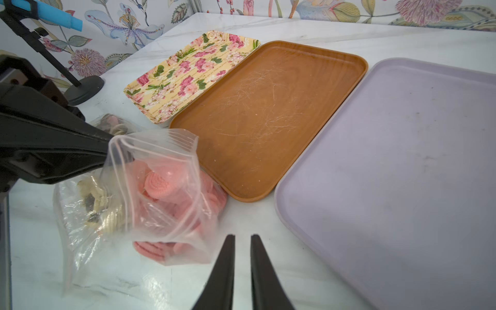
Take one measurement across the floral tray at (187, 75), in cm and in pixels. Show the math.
True span ≈ 29.9 cm
Edges: (139, 109), (238, 35)
Span in pixels = √((238 − 139)² + (109 − 35)²) = 124 px
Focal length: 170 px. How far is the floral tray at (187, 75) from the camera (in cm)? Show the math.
Depth = focal length × true span ÷ span in pixels = 170 × 29.9 ÷ 124 = 41.0 cm
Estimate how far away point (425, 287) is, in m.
0.137
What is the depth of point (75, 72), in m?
0.551
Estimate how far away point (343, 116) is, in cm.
24.6
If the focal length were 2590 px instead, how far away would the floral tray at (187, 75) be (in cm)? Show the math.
Depth = focal length × true span ÷ span in pixels = 2590 × 29.9 ÷ 124 = 624.5 cm
